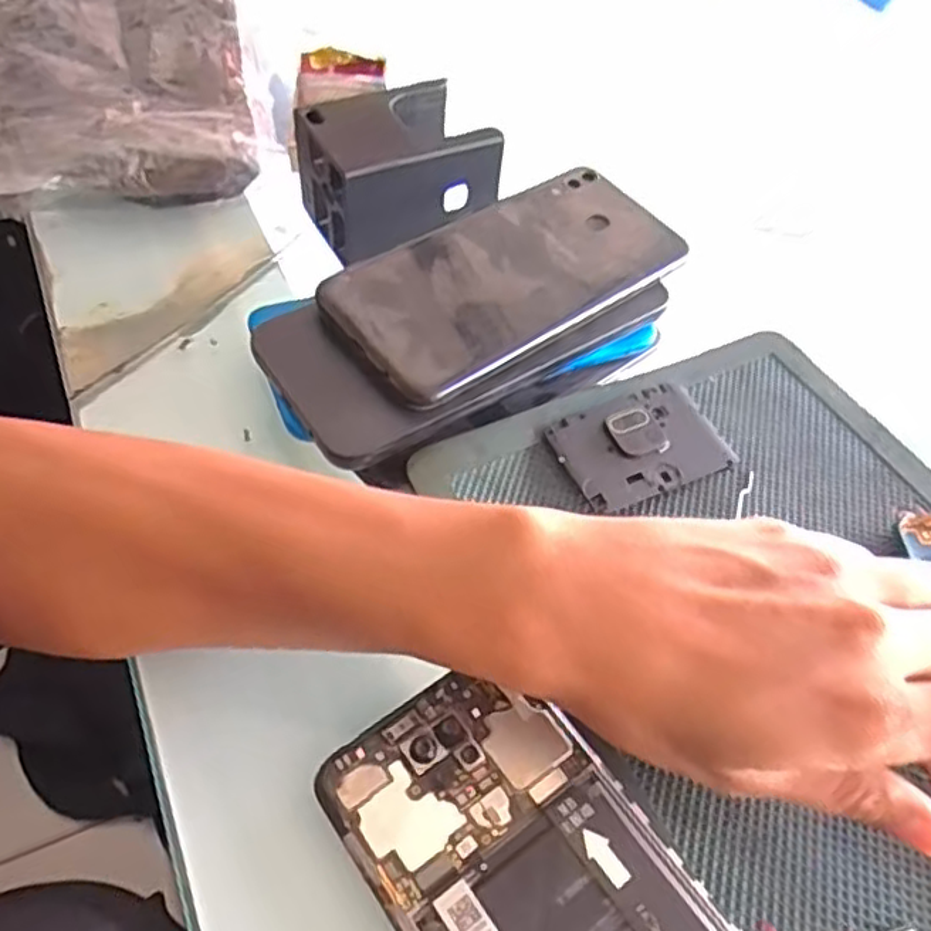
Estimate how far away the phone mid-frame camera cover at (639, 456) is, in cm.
31.8
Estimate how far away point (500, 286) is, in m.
0.324
